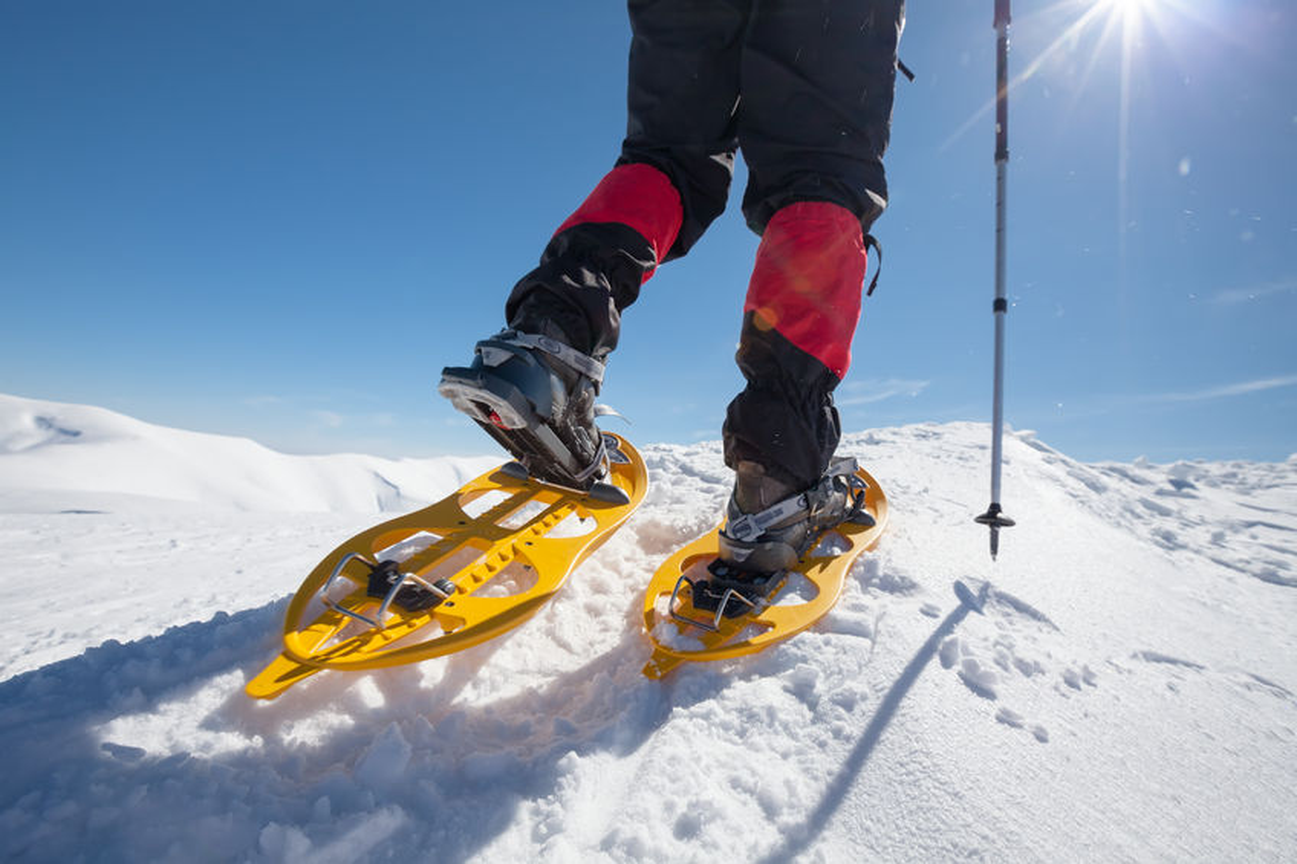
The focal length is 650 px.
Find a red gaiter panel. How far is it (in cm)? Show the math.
Location: (811, 280)
Opposite edges: (806, 202), (829, 370)
Span in the image = sqrt((829 - 806)^2 + (370 - 202)^2) = 170 px
Actual span ≈ 20.4 cm
Depth = focal length * actual span / span in the image = 650 * 20.4 / 170 = 78.0 cm
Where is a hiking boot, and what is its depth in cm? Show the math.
Location: (536, 402)
Opposite edges: (477, 343), (604, 473)
Span in the image = sqrt((604 - 477)^2 + (473 - 343)^2) = 182 px
Actual span ≈ 21.9 cm
Depth = focal length * actual span / span in the image = 650 * 21.9 / 182 = 78.2 cm
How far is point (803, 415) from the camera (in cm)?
80.2
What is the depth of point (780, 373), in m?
0.788
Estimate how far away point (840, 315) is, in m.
0.793
